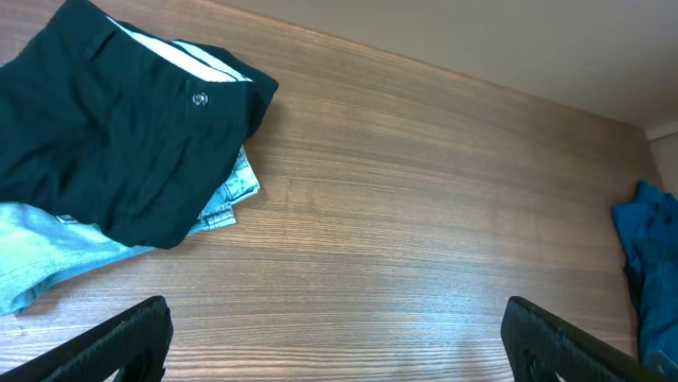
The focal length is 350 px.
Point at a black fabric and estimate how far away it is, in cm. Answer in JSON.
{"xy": [119, 153], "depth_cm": 35.0}
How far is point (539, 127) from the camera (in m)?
0.740
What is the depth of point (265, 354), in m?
0.408
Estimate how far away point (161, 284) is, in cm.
39.1
